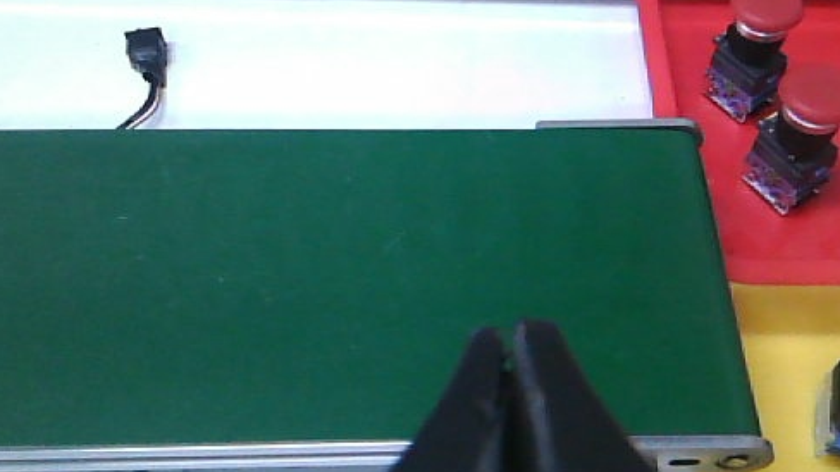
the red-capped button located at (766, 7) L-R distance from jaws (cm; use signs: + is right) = +12.9
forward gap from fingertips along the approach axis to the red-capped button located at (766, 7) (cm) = 34.6
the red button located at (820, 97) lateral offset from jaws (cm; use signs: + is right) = +14.2
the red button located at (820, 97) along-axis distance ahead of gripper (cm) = 29.0
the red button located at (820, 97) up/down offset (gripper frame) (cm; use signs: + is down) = +4.3
